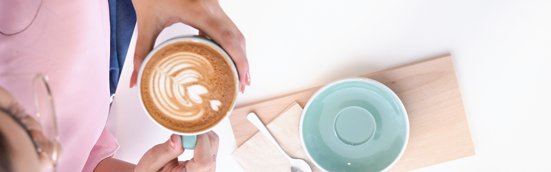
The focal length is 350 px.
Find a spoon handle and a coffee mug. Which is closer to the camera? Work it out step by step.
Spoon handle: pixel (265, 131), depth ≈ 50.9 cm
Coffee mug: pixel (195, 38), depth ≈ 35.0 cm
Compare the depths: 35.0 < 50.9
Answer: coffee mug
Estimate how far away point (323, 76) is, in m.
0.51
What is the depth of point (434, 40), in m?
0.49
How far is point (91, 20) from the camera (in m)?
0.41
